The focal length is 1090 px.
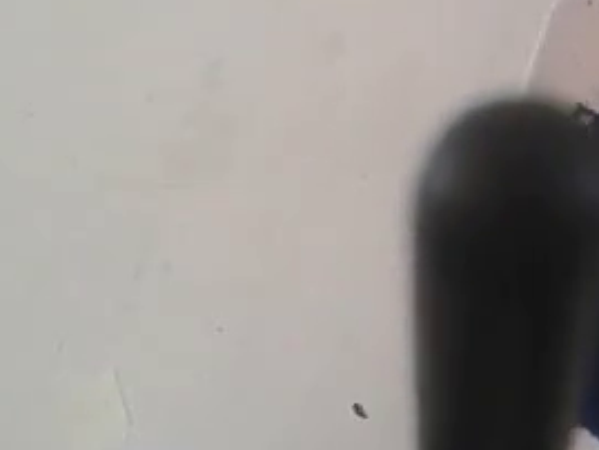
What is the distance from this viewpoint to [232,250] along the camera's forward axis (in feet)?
1.354

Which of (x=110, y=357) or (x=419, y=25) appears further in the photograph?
(x=419, y=25)

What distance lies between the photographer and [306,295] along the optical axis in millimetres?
394

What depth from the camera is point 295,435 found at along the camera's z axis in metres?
0.364

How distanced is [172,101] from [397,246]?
4.88 inches

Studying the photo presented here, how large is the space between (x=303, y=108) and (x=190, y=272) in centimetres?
8.3

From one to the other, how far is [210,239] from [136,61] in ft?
0.338

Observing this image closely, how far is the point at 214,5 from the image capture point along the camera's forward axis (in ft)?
1.605

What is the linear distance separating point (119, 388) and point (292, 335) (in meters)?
0.063

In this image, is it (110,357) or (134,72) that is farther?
(134,72)

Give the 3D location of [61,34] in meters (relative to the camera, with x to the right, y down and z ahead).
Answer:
(-0.102, -0.082, 0.501)

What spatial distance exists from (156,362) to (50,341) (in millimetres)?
43

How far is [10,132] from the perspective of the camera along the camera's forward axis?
474 mm

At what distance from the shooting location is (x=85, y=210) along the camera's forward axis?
0.441 m

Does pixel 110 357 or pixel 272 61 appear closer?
pixel 110 357

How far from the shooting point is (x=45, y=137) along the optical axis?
0.468 meters

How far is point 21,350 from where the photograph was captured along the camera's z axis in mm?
411

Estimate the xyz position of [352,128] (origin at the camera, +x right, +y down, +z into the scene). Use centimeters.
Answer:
(2.1, -3.8, 43.2)

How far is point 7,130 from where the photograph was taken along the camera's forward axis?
47.5 cm

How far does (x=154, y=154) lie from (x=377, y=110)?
0.090m

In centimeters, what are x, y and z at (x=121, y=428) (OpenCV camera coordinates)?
(-6.0, 6.9, 38.2)
